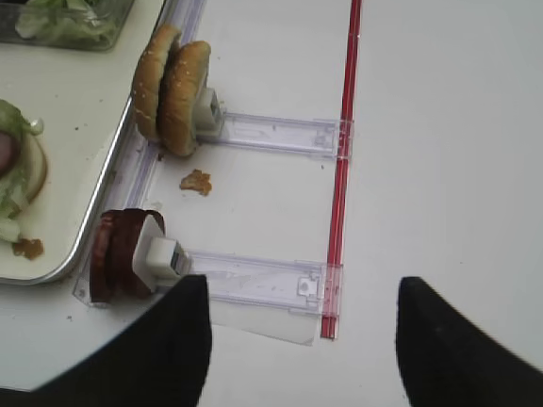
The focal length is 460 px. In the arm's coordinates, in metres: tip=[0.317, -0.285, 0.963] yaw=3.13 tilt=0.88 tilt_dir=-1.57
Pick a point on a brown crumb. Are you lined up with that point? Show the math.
Brown crumb: pixel (198, 180)
Where the gripper would land if it went straight down: (303, 388)
Error right in the image ≈ -0.089 m
Error up in the image ≈ 0.157 m
Image right, in the arm's axes = (cos(yaw), sin(yaw)) = (cos(3.13), sin(3.13)) = (-1.000, 0.012)
Image up, in the arm's axes = (-sin(yaw), cos(yaw)) = (-0.012, -1.000)
Move = error right · image right + error up · image up = -0.089 · (-1.000, 0.012) + 0.157 · (-0.012, -1.000) = (0.087, -0.158) m
New position = tip + move = (0.317, -0.285) + (0.087, -0.158) = (0.404, -0.443) m
Distance to move = √(0.087² + (-0.158)²) = 0.180 m
Lined up (within 0.02 m)? 0.180 ≥ 0.02, so no
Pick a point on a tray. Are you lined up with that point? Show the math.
Tray: pixel (76, 89)
Where the gripper would land if it went straight down: (303, 388)
Error right in the image ≈ -0.208 m
Error up in the image ≈ 0.249 m
Image right, in the arm's axes = (cos(yaw), sin(yaw)) = (cos(3.13), sin(3.13)) = (-1.000, 0.012)
Image up, in the arm's axes = (-sin(yaw), cos(yaw)) = (-0.012, -1.000)
Move = error right · image right + error up · image up = -0.208 · (-1.000, 0.012) + 0.249 · (-0.012, -1.000) = (0.205, -0.251) m
New position = tip + move = (0.317, -0.285) + (0.205, -0.251) = (0.522, -0.536) m
Distance to move = √(0.205² + (-0.251)²) = 0.324 m
Lined up (within 0.02 m)? 0.324 ≥ 0.02, so no
